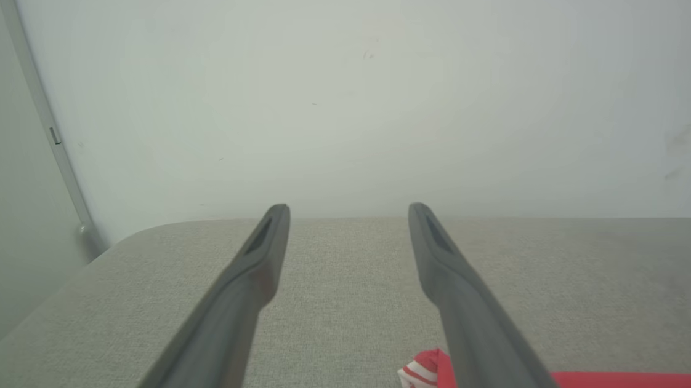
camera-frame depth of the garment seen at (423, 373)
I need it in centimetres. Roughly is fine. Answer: roughly 23 cm
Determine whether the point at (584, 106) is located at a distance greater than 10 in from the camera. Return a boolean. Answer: true
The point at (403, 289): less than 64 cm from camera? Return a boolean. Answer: true
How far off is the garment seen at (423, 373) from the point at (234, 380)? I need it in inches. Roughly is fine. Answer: roughly 8 in
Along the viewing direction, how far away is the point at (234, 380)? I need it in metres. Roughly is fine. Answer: roughly 0.06 m
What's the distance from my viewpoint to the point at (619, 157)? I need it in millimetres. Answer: roughly 639 mm
